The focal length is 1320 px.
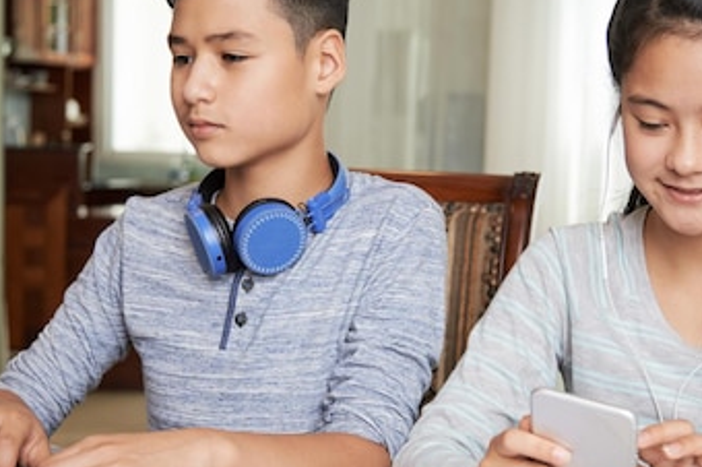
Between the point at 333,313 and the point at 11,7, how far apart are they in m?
6.52

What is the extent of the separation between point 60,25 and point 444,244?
22.2ft

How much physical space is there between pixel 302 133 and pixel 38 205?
4.22 metres

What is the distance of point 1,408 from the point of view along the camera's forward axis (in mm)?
1177

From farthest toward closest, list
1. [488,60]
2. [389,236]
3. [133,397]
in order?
[133,397] > [488,60] > [389,236]

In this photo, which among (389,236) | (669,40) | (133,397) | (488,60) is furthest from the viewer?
(133,397)

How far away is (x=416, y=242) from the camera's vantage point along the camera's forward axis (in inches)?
54.8

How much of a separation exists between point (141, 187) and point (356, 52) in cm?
232

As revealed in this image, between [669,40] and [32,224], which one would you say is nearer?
[669,40]

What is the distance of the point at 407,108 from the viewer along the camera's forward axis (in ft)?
13.3

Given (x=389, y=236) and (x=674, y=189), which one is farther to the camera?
(x=389, y=236)

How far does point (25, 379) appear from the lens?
1.38 m

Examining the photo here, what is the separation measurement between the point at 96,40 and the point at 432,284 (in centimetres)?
698

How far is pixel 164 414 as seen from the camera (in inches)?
54.3

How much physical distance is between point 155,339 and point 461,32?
9.16 feet

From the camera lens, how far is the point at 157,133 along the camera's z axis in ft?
26.5

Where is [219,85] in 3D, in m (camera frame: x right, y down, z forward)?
(-0.13, -0.15, 1.34)

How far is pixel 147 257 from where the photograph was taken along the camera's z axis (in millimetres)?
1421

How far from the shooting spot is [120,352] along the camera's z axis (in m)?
1.48

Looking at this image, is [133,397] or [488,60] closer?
[488,60]

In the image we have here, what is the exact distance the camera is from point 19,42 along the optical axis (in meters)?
7.46

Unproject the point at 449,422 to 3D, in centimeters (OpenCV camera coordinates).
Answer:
(9, 17, 118)

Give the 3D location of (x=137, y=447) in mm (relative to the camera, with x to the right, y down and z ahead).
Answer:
(-152, 153, 943)
